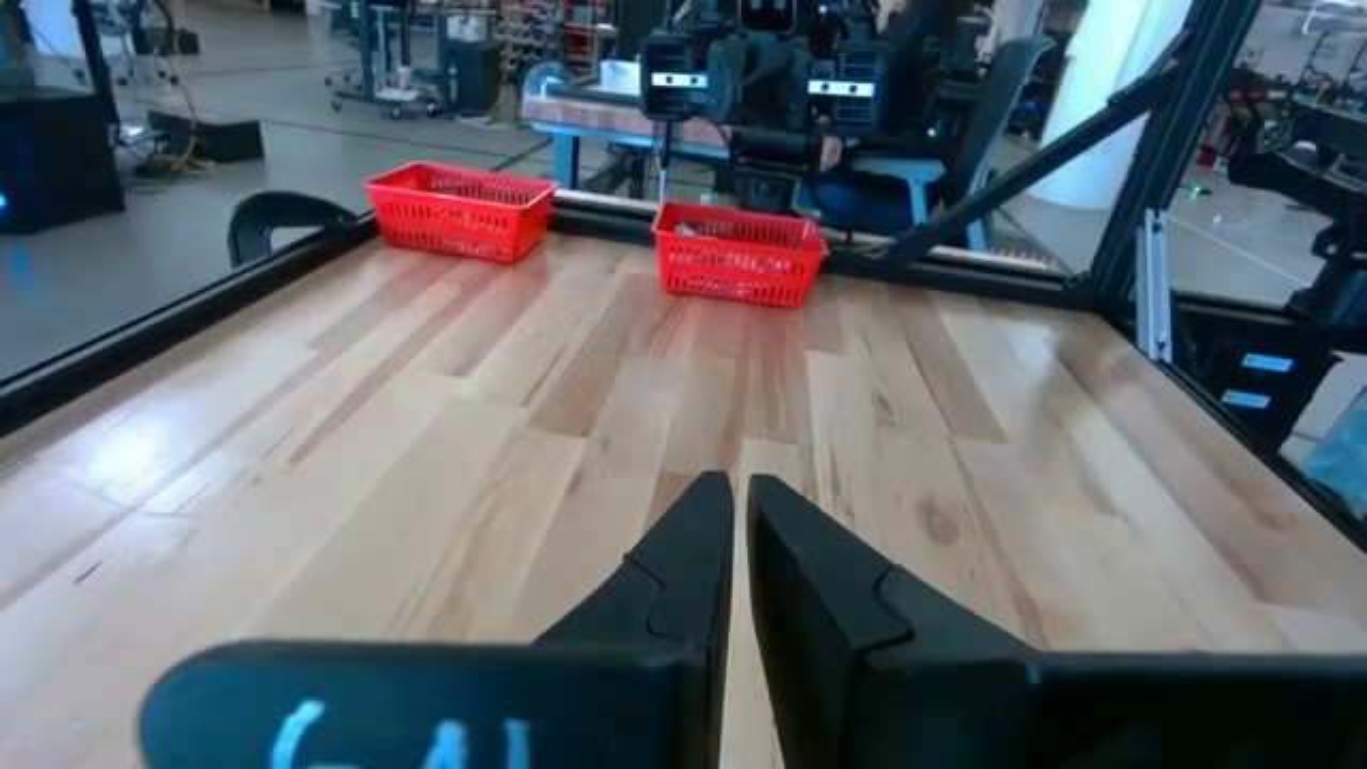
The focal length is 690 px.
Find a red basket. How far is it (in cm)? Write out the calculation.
Location: (458, 212)
Edge pixels: (372, 199), (545, 224)
Apparent size = √((545 − 372)² + (224 − 199)²) = 175 px
Real size ≈ 15.8 cm
Distance from the camera = focal length × real size / apparent size = 690 × 15.8 / 175 = 62.3 cm
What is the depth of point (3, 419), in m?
0.34
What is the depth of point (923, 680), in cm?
5.0
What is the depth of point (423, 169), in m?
0.70
